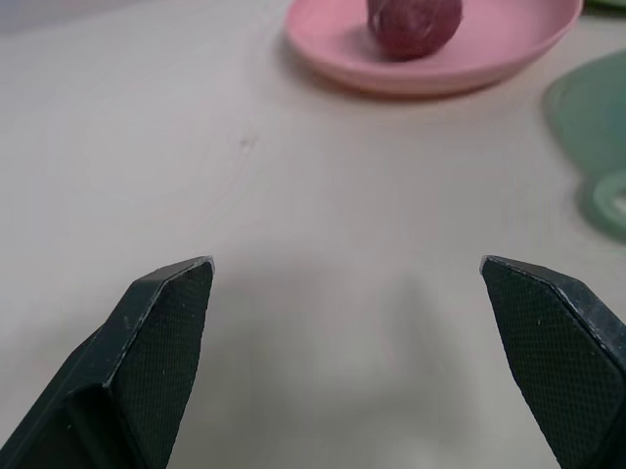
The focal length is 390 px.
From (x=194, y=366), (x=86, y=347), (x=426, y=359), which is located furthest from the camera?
(x=426, y=359)

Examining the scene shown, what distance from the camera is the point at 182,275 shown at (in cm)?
8.3

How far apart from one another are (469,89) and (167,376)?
0.232 metres

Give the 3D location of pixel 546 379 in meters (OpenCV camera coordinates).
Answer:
(0.045, 0.028, 0.073)

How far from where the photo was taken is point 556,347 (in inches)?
2.77

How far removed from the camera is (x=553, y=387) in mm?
71

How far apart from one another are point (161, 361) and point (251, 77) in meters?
0.252

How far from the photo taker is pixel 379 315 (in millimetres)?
139

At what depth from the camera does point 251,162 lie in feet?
0.719

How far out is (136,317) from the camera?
66 millimetres

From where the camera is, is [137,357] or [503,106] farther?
[503,106]

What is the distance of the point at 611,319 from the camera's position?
0.066 metres

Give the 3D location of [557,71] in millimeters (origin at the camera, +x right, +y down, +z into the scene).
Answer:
(147, -99, 229)

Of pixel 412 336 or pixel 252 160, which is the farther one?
pixel 252 160

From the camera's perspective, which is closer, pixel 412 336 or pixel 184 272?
pixel 184 272

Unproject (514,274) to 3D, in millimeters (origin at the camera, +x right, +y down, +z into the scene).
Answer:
(45, 9, 85)

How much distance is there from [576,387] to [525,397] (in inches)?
0.77

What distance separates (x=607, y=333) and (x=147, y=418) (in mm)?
78

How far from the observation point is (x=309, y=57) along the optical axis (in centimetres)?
24.8

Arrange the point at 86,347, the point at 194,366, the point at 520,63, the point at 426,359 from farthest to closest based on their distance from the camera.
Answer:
1. the point at 520,63
2. the point at 426,359
3. the point at 194,366
4. the point at 86,347

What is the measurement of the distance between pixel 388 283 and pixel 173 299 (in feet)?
0.299

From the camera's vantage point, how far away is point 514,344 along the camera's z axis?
0.086m

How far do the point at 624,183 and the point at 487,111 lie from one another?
0.079 m
